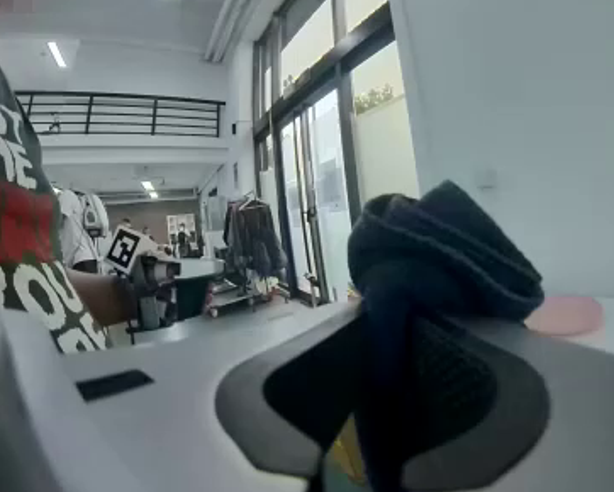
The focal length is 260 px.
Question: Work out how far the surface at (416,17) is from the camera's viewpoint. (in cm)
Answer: ~92.9 centimetres

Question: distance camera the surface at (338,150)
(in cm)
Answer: ~216.7 centimetres

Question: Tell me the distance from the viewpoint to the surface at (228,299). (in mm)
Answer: ~3435 millimetres

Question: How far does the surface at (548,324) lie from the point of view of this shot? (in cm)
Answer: ~55.3 centimetres

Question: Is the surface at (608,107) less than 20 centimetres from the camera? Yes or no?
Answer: no

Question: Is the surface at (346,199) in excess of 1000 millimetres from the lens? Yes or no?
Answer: yes

